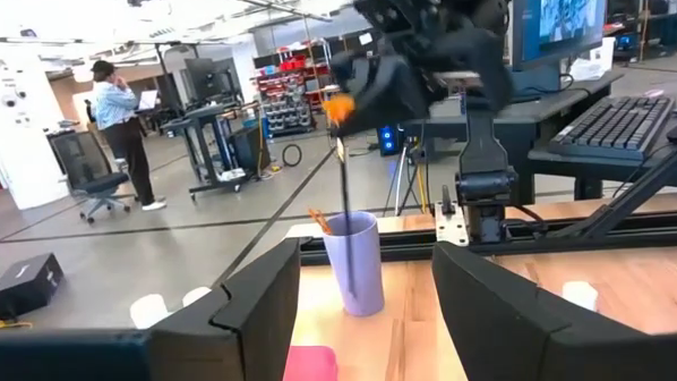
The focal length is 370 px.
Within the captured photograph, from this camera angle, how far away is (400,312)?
1.651ft

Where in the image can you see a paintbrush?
(342,187)

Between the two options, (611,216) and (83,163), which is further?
(83,163)

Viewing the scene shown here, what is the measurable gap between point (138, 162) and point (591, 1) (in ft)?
13.329

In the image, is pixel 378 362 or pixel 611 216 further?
pixel 611 216

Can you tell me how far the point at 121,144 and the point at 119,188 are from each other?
1.047m

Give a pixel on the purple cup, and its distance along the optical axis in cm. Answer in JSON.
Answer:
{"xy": [354, 261], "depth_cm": 47.5}

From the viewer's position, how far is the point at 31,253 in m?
3.448

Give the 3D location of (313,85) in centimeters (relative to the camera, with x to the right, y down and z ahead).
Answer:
(-37.7, -153.7, 537.6)

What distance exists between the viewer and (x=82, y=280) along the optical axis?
274.5 cm

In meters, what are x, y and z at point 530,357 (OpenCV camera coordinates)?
(0.033, 0.029, 0.062)

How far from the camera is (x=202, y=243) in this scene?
3.000 metres

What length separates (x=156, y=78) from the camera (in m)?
4.503

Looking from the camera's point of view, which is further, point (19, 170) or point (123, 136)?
point (19, 170)

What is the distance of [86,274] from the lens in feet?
9.301

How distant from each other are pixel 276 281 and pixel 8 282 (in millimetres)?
3376

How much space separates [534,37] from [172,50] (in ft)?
16.866

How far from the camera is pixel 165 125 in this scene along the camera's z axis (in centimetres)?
387.8

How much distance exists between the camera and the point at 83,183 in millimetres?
4171
